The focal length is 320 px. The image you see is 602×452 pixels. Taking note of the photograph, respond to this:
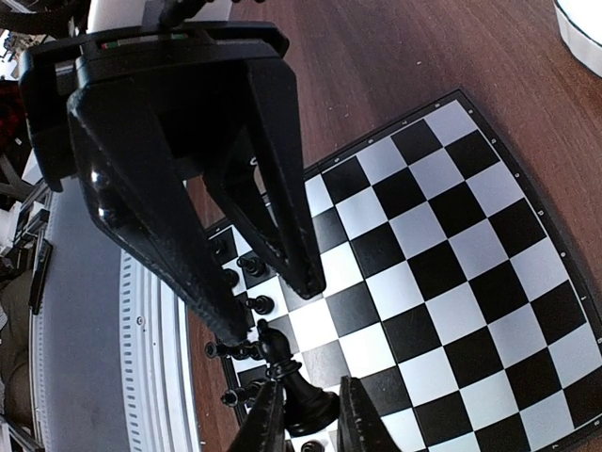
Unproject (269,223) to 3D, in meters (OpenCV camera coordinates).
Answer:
(-0.014, 0.000, 0.123)

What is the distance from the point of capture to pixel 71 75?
7.0 centimetres

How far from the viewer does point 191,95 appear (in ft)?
0.310

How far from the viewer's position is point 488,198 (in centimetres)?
19.4

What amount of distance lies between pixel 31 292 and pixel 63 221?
0.191 meters

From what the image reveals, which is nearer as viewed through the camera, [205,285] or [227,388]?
[205,285]

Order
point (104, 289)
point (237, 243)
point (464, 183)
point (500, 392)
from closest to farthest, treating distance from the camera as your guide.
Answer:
point (500, 392) → point (464, 183) → point (237, 243) → point (104, 289)

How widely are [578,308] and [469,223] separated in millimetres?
96

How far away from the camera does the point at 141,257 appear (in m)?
0.102

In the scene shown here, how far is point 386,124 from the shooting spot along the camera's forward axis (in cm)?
24.7

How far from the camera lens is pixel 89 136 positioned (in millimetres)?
63

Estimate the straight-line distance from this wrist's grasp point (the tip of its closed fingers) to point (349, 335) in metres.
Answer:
0.124

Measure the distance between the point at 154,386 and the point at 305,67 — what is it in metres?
0.396

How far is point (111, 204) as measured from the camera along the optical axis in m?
0.090

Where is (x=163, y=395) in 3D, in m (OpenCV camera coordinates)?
(-0.155, 0.187, 0.289)

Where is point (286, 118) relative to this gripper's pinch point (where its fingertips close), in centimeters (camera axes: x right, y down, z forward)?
(-0.8, -8.9, 0.9)

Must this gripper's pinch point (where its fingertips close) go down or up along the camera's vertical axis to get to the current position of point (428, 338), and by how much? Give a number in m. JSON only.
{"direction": "down", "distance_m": 0.019}

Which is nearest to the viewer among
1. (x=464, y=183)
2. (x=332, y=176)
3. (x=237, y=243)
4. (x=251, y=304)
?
(x=464, y=183)

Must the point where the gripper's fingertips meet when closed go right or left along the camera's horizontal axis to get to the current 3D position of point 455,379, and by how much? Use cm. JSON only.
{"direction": "right", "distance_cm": 9.3}

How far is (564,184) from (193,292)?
0.818ft

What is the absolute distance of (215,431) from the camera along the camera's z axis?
0.251 meters

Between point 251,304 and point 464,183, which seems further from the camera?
point 251,304

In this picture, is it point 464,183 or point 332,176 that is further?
point 332,176

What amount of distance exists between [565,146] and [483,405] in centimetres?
20.0

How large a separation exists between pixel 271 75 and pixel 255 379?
22.0 cm

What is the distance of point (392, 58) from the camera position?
0.284 m

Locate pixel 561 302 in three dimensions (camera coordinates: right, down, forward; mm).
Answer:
(161, 50, 153)
